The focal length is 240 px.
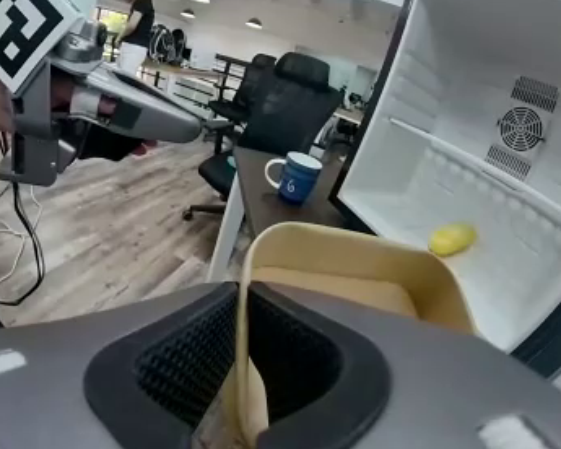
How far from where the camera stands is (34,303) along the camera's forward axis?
744mm

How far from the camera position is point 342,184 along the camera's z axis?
492mm

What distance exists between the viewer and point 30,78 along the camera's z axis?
0.285ft

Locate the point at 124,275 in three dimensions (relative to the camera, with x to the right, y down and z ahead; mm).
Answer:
(-729, 281, 1071)

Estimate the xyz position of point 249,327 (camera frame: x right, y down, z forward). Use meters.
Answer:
(-0.013, 0.048, 0.115)

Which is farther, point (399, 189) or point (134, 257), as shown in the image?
point (134, 257)

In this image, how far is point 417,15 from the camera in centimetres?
30.5

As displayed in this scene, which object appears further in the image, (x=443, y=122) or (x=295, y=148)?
(x=295, y=148)

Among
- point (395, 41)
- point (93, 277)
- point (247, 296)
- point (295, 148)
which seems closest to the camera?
point (247, 296)

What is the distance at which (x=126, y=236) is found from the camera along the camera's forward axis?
49.35 inches

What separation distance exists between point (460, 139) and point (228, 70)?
3.33m

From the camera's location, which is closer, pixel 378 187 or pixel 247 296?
pixel 247 296

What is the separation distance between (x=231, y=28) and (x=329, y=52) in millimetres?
1734

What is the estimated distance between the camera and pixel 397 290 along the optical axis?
0.19 m

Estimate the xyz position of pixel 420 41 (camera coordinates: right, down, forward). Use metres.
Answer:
(0.270, -0.308, 0.340)

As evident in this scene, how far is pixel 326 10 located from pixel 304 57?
8.986 feet

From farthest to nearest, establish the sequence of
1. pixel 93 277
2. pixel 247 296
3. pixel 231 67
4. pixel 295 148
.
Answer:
1. pixel 231 67
2. pixel 295 148
3. pixel 93 277
4. pixel 247 296

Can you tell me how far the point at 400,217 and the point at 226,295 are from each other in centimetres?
48.3

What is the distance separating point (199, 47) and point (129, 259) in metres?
2.54

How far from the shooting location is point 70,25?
8.1cm

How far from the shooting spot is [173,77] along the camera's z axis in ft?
6.66

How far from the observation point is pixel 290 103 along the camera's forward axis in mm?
1337

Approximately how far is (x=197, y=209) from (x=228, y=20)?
364.5 cm
